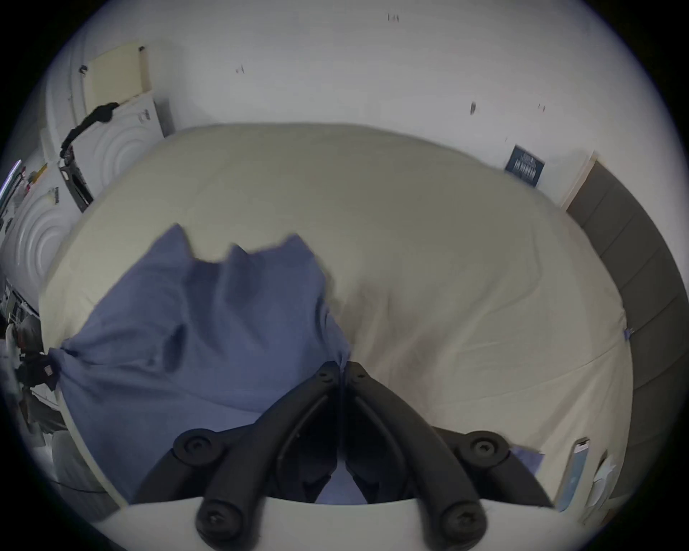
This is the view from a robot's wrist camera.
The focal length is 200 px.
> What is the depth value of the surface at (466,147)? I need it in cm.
60.8
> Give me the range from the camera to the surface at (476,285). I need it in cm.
23.3
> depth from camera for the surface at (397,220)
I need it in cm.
28.9
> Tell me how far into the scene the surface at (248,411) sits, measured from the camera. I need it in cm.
14.1
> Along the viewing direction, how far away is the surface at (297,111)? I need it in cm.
66.5
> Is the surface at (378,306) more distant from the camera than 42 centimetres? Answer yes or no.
No.
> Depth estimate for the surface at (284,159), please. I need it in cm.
39.0
